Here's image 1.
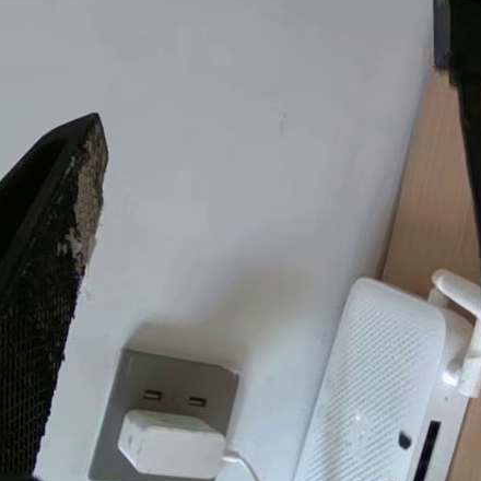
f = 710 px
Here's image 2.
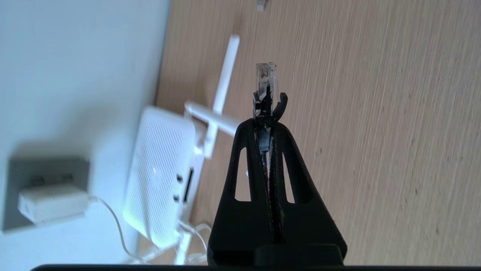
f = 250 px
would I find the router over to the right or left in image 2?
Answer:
Left.
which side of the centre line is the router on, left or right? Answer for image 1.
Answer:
Right.
